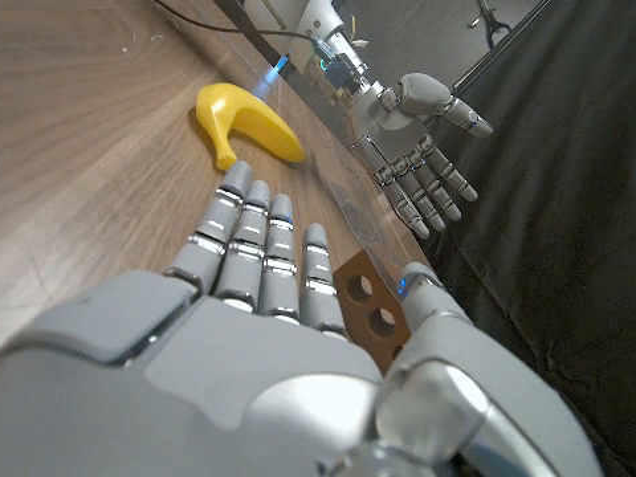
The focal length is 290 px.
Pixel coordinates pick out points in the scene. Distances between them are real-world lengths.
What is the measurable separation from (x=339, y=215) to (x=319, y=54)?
0.18m

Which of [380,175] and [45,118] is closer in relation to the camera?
[45,118]

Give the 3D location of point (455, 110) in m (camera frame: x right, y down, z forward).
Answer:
(0.166, -0.143, 0.365)

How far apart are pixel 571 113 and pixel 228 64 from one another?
76.1 centimetres

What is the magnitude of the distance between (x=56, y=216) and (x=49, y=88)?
0.265ft

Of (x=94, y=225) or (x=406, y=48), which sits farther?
(x=406, y=48)

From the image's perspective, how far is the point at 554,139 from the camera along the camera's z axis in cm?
69.6

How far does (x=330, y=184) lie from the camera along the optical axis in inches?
18.74

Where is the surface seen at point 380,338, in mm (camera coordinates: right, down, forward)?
(46, 68, 214)

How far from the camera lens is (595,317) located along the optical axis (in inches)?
19.05

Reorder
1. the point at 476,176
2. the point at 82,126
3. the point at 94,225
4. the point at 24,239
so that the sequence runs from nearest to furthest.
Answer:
the point at 24,239 → the point at 94,225 → the point at 82,126 → the point at 476,176

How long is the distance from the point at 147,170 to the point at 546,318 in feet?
2.16

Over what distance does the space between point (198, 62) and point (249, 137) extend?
10.9 centimetres

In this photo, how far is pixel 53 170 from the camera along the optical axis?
12.4 cm

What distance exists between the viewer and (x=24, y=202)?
0.11 m

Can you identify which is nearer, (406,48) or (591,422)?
(591,422)

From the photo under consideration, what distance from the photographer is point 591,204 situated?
1.868 ft

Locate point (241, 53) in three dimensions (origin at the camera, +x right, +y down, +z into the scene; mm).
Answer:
(-147, -328, 576)

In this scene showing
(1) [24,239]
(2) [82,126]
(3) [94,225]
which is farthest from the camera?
(2) [82,126]

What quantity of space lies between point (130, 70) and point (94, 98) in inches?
2.57

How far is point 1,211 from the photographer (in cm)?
9.9

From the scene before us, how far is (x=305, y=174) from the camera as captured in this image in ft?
1.34

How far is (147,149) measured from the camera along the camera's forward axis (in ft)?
0.59
